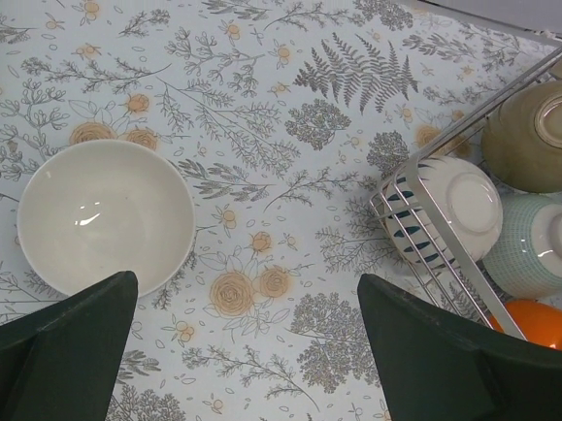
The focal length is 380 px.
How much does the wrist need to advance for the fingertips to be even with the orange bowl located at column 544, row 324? It's 75 millimetres.
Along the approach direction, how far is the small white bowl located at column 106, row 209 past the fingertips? That'd be 134 millimetres.
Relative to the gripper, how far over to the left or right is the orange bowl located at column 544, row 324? 264 millimetres right, roughly.
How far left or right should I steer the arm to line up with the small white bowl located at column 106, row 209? About 118 millimetres left, I think.
